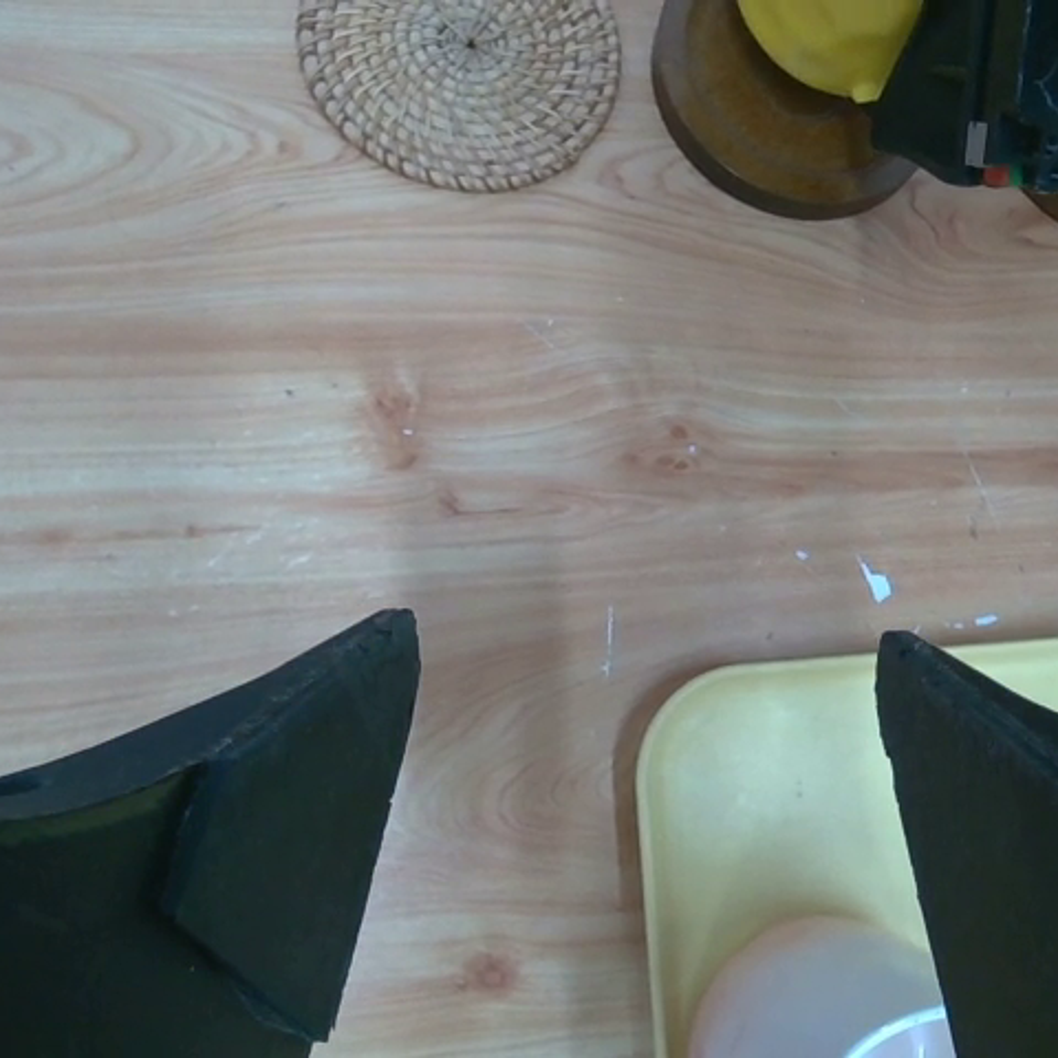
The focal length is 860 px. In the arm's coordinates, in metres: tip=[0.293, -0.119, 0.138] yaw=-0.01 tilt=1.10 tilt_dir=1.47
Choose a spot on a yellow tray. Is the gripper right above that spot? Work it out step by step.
Yellow tray: pixel (770, 816)
Going straight down, the gripper lands at: (575, 679)
Gap right in the picture ≈ 0.063 m
Gap up in the picture ≈ -0.040 m
Picture right, in the arm's axes = (cos(yaw), sin(yaw)) = (cos(-0.01), sin(-0.01)) = (1.000, -0.010)
Picture up, in the arm's axes = (-sin(yaw), cos(yaw)) = (0.010, 1.000)
Move = gap right * picture right + gap up * picture up = 0.063 * (1.000, -0.010) + (-0.040) * (0.010, 1.000) = (0.063, -0.041) m
Goal = tip + move = (0.293, -0.119) + (0.063, -0.041) = (0.356, -0.160) m
Length of the move = sqrt(0.063^2 + (-0.041)^2) = 0.075 m
Lined up (within 0.02 m)? 0.075 >= 0.02, so no
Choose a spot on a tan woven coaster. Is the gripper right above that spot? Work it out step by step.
Tan woven coaster: pixel (466, 93)
Going straight down, the gripper lands at: (575, 679)
Gap right in the picture ≈ -0.046 m
Gap up in the picture ≈ 0.193 m
Picture right, in the arm's axes = (cos(yaw), sin(yaw)) = (cos(-0.01), sin(-0.01)) = (1.000, -0.010)
Picture up, in the arm's axes = (-sin(yaw), cos(yaw)) = (0.010, 1.000)
Move = gap right * picture right + gap up * picture up = -0.046 * (1.000, -0.010) + 0.193 * (0.010, 1.000) = (-0.044, 0.193) m
Goal = tip + move = (0.293, -0.119) + (-0.044, 0.193) = (0.249, 0.074) m
Length of the move = sqrt((-0.044)^2 + 0.193^2) = 0.198 m
Lined up (within 0.02 m)? 0.198 >= 0.02, so no
